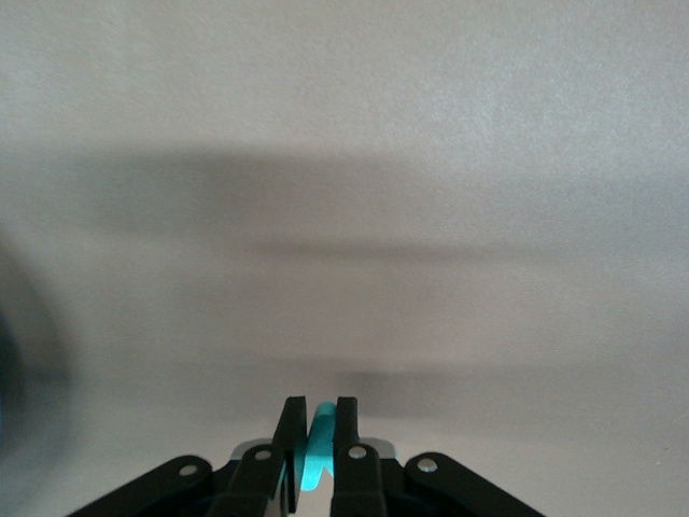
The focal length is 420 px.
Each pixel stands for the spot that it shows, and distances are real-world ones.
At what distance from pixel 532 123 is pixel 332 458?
13.8 cm

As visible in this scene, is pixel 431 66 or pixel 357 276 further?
pixel 357 276

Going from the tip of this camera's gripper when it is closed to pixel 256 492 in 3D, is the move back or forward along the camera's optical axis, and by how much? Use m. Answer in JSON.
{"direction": "back", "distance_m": 0.069}

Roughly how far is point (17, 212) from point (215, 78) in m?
0.098

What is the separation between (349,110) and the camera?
0.152 meters

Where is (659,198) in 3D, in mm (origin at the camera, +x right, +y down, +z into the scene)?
(119, -25, 158)

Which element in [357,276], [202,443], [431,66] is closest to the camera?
[431,66]

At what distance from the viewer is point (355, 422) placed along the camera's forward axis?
140 mm

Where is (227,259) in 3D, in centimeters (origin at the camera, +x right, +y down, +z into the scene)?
(-4.9, -0.2, 16.9)

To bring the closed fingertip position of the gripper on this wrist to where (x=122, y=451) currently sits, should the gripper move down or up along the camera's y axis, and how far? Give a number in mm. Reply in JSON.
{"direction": "down", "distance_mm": 27}

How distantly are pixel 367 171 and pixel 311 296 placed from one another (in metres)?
0.055

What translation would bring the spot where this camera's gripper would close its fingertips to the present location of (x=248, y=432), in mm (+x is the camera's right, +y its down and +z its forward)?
(-35, 15, 26)

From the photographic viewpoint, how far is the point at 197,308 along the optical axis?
0.175 meters

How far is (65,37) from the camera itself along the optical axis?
0.148m

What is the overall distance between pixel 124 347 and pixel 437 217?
0.144m

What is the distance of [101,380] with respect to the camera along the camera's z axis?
0.606 ft

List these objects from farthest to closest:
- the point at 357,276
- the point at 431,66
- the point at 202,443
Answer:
the point at 202,443
the point at 357,276
the point at 431,66

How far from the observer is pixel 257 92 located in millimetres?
151

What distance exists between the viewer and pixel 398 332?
176 mm

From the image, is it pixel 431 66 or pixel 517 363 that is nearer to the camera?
pixel 431 66

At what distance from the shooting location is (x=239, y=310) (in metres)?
0.175

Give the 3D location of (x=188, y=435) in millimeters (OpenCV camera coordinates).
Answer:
(-74, 80, 192)

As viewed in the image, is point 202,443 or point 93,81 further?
point 202,443

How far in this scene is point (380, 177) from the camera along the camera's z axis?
0.520 feet

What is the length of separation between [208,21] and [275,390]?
5.81 inches

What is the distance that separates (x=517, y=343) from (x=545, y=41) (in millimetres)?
116

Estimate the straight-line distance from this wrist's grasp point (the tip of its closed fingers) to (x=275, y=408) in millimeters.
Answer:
32
